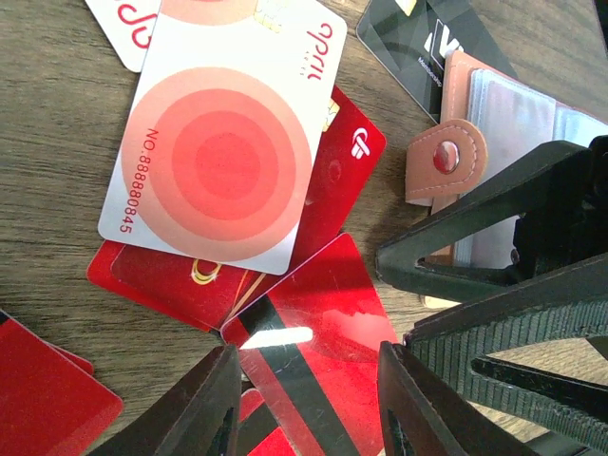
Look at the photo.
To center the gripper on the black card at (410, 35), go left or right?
Right
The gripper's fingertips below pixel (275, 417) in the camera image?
No
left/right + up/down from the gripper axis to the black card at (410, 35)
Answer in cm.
Right 3.9 cm, up 8.0 cm
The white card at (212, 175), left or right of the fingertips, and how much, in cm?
Left 2.7 cm
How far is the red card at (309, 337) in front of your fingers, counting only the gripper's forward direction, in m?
0.026 m
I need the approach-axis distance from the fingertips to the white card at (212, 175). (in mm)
28 mm
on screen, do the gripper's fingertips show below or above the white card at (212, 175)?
Below
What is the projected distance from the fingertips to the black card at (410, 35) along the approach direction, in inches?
3.4 in
